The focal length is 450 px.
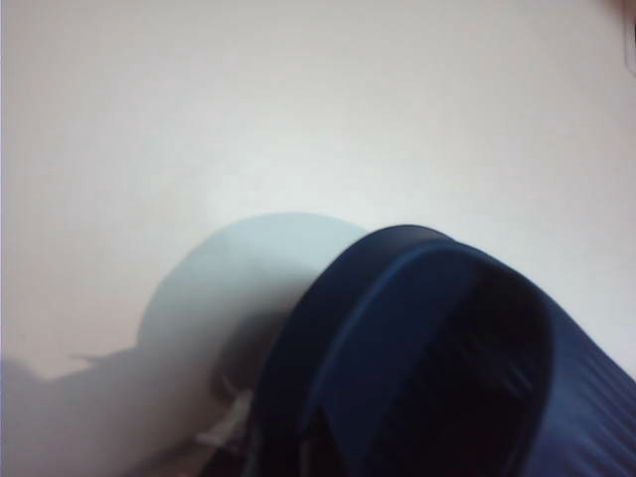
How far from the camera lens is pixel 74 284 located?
0.408 feet

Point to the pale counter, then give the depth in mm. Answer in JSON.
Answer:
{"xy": [299, 98], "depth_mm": 179}

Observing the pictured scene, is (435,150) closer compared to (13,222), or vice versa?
(13,222)

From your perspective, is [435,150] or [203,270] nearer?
[203,270]

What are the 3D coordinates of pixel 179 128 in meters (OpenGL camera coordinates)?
(-0.049, 0.037, -0.150)

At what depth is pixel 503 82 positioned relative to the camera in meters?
0.261

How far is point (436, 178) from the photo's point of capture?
0.213 meters

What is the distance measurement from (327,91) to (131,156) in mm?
85

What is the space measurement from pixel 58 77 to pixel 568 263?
0.257 metres

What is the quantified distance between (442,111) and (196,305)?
15.5 cm

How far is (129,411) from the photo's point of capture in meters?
0.125

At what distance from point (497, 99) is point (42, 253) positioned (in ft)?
0.761

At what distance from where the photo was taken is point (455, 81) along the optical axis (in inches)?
9.30

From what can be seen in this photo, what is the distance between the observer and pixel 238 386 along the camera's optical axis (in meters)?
0.143

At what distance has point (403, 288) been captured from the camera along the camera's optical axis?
0.437ft

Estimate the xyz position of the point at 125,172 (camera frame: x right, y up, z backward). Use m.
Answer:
(-0.061, 0.020, -0.138)

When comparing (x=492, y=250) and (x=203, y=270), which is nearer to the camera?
(x=203, y=270)

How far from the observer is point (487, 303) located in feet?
0.483
